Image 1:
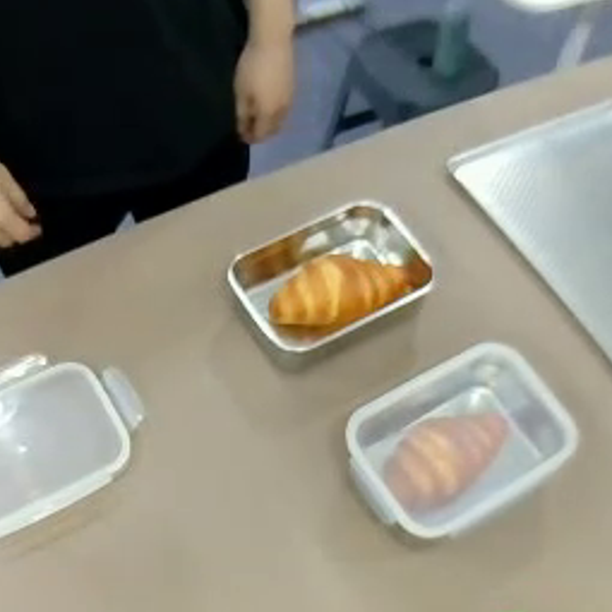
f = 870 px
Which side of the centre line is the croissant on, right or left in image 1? right
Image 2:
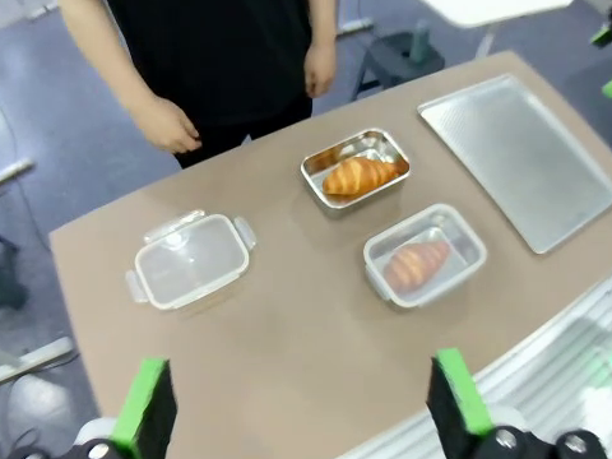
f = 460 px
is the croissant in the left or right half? right
